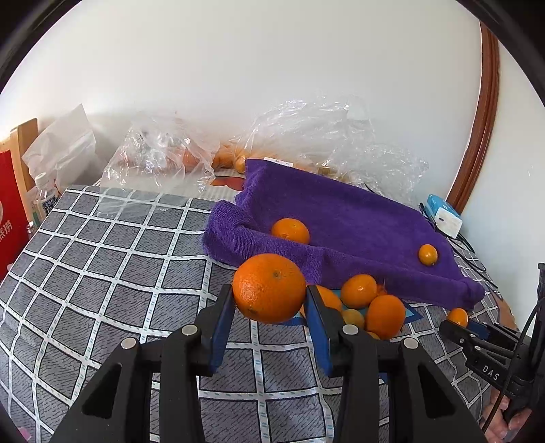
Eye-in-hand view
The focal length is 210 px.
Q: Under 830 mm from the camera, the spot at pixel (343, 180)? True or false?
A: true
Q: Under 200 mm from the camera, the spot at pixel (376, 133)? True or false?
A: false
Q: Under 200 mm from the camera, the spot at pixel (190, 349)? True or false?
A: true
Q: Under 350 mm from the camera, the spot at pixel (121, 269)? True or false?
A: true
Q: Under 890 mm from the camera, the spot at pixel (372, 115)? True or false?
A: true
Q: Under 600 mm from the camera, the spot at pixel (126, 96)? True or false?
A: true
